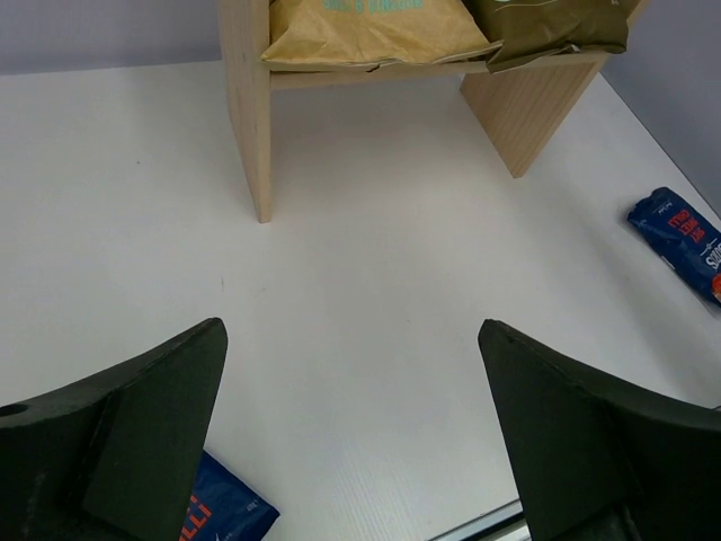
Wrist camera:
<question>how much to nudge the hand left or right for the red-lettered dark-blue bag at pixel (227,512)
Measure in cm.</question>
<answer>11.6 to the left</answer>
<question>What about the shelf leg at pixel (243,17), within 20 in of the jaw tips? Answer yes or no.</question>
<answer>Yes.</answer>
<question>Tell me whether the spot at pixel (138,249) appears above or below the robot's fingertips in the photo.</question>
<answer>Above.</answer>
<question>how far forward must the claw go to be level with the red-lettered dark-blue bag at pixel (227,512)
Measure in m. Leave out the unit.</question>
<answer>0.006</answer>
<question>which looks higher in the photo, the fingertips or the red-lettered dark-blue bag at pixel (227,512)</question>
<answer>The fingertips.</answer>
